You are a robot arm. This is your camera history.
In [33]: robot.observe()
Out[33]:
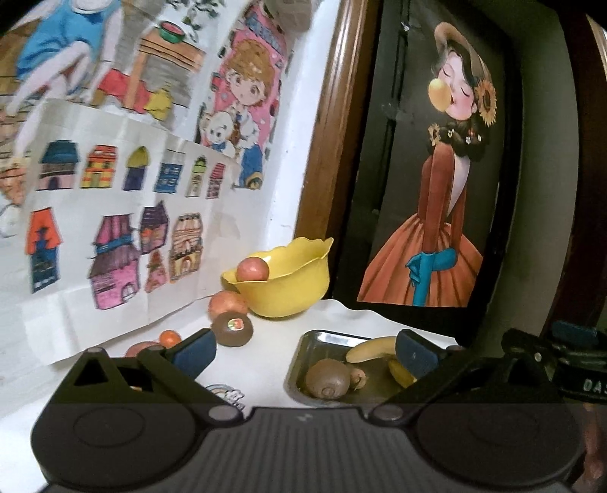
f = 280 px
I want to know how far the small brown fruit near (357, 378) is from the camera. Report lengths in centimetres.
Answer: 35.9 centimetres
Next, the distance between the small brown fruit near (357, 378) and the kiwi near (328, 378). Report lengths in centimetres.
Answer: 6.1 centimetres
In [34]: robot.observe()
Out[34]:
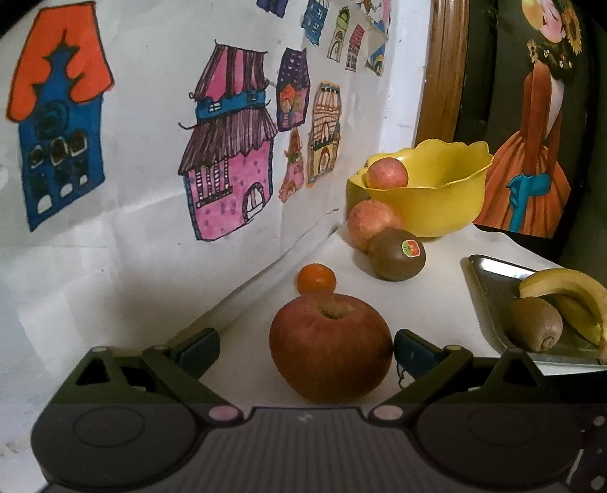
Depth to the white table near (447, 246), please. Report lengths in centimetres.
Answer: 39.4 centimetres
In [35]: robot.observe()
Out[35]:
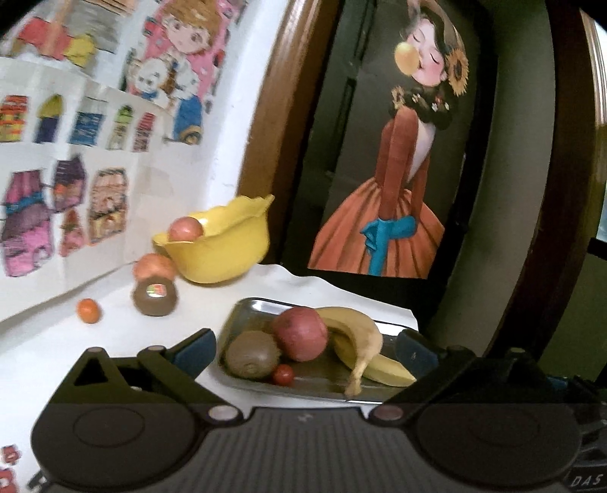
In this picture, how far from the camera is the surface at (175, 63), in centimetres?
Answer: 33.3 centimetres
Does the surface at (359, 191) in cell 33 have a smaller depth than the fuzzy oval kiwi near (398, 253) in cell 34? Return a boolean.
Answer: False
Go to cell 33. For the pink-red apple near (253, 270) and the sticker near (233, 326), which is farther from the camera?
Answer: The pink-red apple
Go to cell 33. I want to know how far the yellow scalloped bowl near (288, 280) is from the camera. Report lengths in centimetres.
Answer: 46.0 centimetres
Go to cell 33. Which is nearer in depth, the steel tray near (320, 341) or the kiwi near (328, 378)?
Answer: The kiwi
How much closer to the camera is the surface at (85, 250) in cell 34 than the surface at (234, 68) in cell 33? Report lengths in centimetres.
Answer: 29.5 centimetres
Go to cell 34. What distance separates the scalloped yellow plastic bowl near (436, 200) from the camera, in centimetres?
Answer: 30.8 centimetres
